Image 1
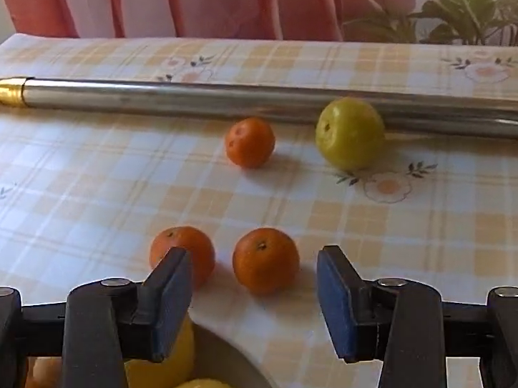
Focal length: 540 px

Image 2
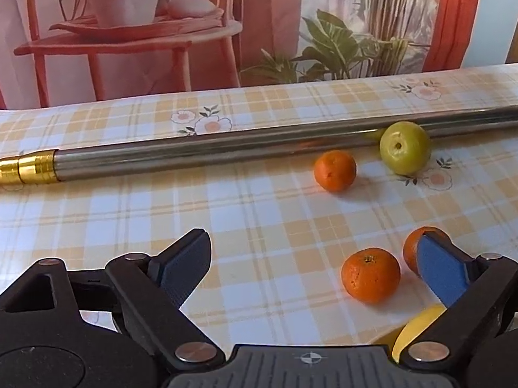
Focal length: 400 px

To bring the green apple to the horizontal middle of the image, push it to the left.
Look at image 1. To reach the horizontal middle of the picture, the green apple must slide left.
